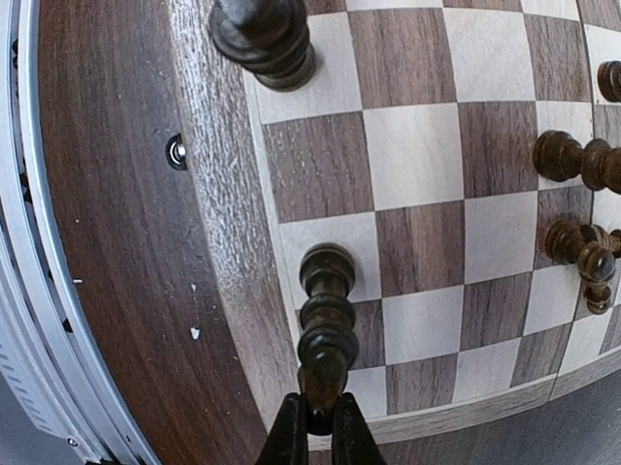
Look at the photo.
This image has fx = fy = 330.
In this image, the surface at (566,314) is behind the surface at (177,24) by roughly 2.8 centimeters.
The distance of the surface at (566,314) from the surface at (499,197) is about 6.8 centimeters.
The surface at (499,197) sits 9.7 centimeters from the camera.
